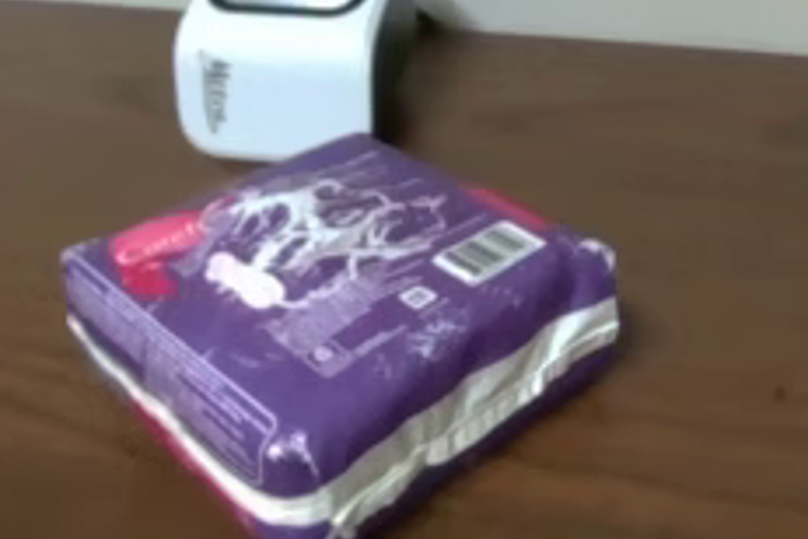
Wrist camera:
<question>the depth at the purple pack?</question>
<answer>It's about 308 millimetres away.</answer>
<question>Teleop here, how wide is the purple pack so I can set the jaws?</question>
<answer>Something like 119 millimetres.</answer>
